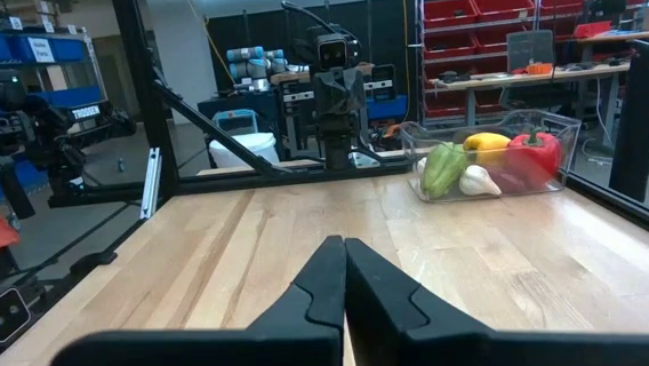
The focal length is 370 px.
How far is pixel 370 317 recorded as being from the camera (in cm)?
7.6

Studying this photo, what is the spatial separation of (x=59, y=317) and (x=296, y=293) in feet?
1.542

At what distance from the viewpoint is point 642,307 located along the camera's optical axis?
338 millimetres

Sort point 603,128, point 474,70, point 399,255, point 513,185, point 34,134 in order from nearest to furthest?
point 399,255 < point 513,185 < point 34,134 < point 603,128 < point 474,70

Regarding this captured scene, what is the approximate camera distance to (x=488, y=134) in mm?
670

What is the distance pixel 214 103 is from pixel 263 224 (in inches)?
93.65

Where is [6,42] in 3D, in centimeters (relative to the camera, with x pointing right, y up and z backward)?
(-301.2, 132.4, -341.6)

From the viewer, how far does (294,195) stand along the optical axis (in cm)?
70.9

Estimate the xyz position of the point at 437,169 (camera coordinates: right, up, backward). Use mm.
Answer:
(180, 21, -601)

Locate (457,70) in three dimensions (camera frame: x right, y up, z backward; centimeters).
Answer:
(139.3, 117.9, -394.2)

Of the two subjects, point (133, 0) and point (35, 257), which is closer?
point (133, 0)

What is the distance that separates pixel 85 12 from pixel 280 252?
4.921 meters

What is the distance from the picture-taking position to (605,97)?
3.405m

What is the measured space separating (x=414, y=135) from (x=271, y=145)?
1861mm

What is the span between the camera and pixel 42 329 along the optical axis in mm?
391

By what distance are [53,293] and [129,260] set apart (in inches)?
3.84

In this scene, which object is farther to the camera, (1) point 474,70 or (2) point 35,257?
(1) point 474,70

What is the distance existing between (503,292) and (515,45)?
3.646m

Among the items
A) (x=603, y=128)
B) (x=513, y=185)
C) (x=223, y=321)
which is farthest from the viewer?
(x=603, y=128)

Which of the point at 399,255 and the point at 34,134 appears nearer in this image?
the point at 399,255

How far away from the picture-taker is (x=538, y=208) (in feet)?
1.805

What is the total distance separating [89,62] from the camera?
13.729 ft

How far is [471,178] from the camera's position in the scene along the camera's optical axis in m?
0.594
